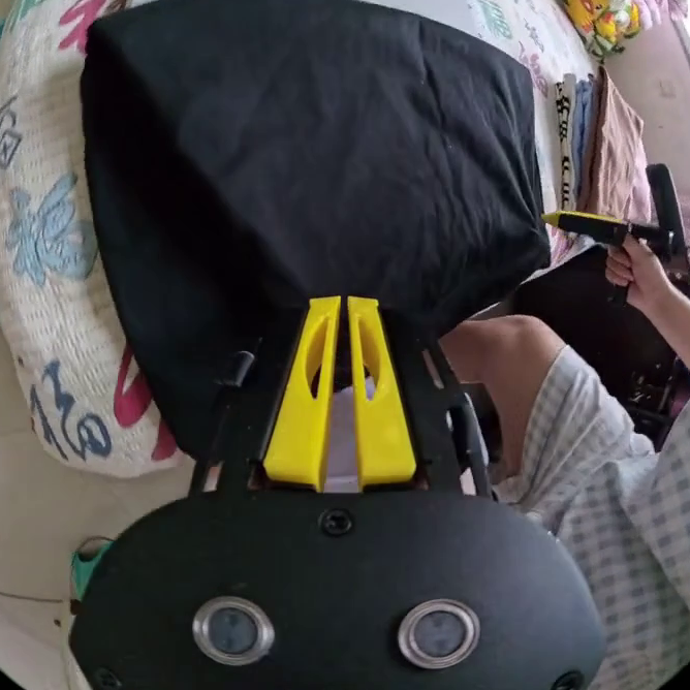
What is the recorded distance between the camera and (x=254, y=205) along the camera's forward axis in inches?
6.77

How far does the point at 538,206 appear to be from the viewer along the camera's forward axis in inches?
16.24

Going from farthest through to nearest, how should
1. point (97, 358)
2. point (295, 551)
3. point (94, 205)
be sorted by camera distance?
1. point (97, 358)
2. point (94, 205)
3. point (295, 551)

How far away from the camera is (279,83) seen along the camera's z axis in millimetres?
155

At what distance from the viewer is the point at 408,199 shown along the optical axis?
25.8 centimetres

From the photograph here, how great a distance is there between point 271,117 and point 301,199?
6.8cm

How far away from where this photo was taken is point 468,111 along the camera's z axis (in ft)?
0.844

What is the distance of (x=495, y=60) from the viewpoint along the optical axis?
242mm

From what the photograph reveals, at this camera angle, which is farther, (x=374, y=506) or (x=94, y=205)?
(x=94, y=205)

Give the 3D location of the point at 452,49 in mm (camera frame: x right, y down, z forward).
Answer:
(135, -346, 212)

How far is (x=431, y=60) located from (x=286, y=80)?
0.620 feet

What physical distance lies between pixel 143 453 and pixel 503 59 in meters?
0.663

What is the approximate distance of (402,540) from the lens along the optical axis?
0.164 ft

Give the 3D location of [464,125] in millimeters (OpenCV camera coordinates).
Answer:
(146, -255, 262)

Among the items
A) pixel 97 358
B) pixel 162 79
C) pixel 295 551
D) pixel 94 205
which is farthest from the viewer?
pixel 97 358

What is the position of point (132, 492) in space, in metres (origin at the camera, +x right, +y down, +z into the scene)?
(-0.214, 0.162, 0.234)

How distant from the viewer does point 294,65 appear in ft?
0.504

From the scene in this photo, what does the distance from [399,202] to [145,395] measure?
0.928 feet

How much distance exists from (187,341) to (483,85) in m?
0.461

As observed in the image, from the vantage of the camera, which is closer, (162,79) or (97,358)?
(162,79)

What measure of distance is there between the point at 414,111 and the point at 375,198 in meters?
0.116

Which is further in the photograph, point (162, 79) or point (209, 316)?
point (209, 316)

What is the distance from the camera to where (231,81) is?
0.441 ft
